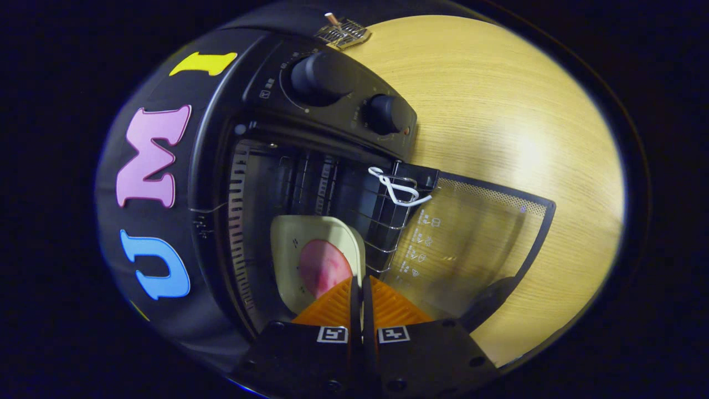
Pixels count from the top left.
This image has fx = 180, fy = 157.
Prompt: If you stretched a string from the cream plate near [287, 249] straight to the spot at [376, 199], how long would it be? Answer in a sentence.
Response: The direct distance between the cream plate near [287, 249] and the spot at [376, 199] works out to 12.8cm.

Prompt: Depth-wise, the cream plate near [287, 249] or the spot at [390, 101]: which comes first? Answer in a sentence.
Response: Looking at the cream plate near [287, 249] and the spot at [390, 101], the camera sits closer to the spot at [390, 101].

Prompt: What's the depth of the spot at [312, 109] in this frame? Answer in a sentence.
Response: The range from the camera to the spot at [312, 109] is 8.4cm.

